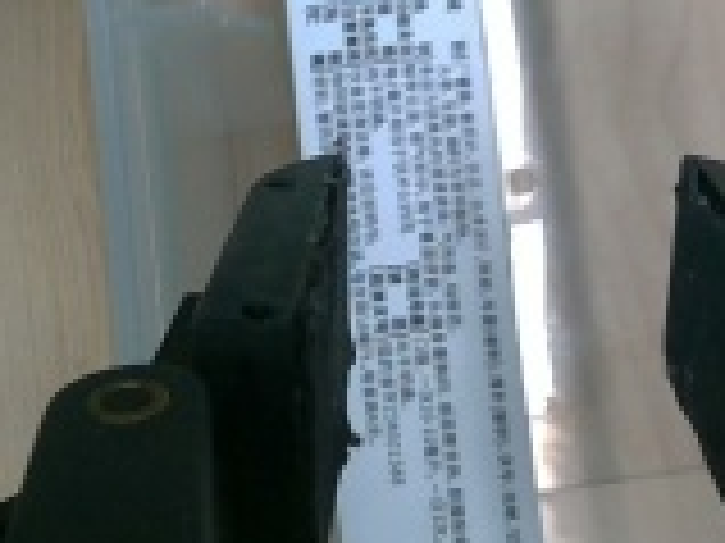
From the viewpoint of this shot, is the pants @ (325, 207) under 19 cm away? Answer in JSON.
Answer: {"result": null}
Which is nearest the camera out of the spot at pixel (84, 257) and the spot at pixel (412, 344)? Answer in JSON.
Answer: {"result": "spot at pixel (412, 344)"}
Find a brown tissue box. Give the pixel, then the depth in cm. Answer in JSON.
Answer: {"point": null, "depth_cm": null}
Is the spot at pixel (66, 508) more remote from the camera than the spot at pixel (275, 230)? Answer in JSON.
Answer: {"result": false}
